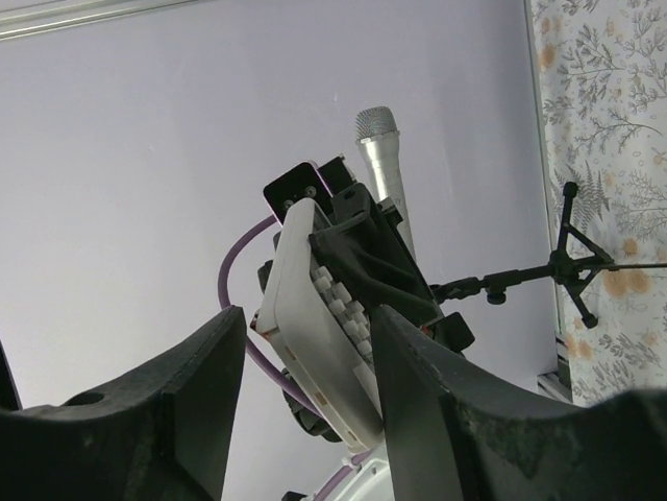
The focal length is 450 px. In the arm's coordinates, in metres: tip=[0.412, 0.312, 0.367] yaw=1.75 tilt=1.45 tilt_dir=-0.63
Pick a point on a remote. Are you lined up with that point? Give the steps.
Remote: at (320, 313)
Where the gripper would land if lowered straight down: (329, 307)
Gap right in the picture ~ -0.002 m
Gap up in the picture ~ 0.018 m
Picture right, in the arm's axes = (cos(yaw), sin(yaw)) = (cos(1.75), sin(1.75)) = (-0.178, 0.984)
Picture up, in the arm's axes = (-sin(yaw), cos(yaw)) = (-0.984, -0.178)
Move = gap right * picture right + gap up * picture up = -0.002 * (-0.178, 0.984) + 0.018 * (-0.984, -0.178) = (-0.017, -0.005) m
Goal = tip + move = (0.412, 0.312) + (-0.017, -0.005) = (0.395, 0.307) m
Length of the move = sqrt((-0.017)**2 + (-0.005)**2) = 0.018 m
Lined up (within 0.02 m)? 0.018 < 0.02, so yes
